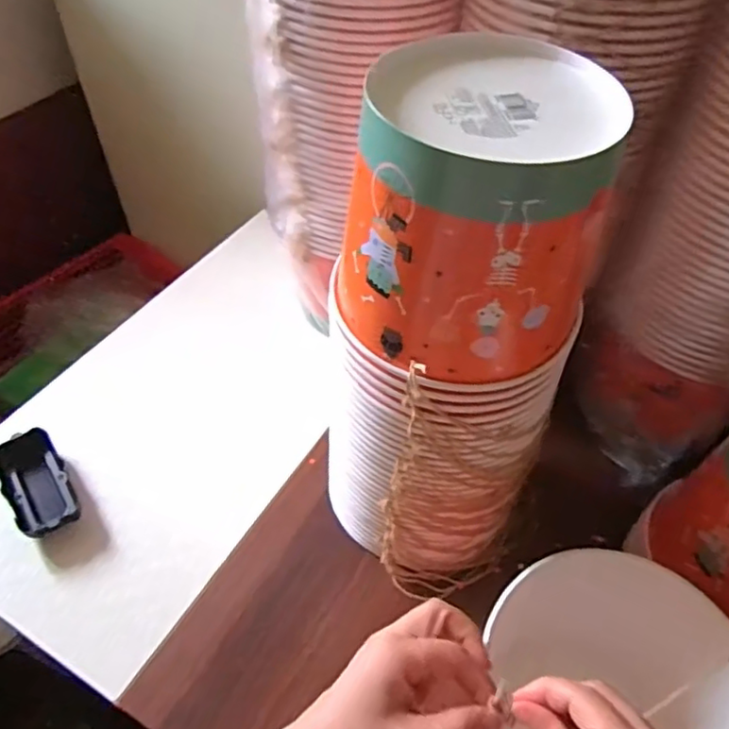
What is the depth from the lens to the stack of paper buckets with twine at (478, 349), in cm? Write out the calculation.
Opposite edges: (535, 39), (396, 585)
Real size across the line of sight ≈ 40.1 cm
Size in pixels = √((535 - 396)² + (585 - 39)²) = 563 px
Focal length ≈ 620 px
Distance = focal length · real size / size in pixels = 620 · 40.1 / 563 = 44.2 cm
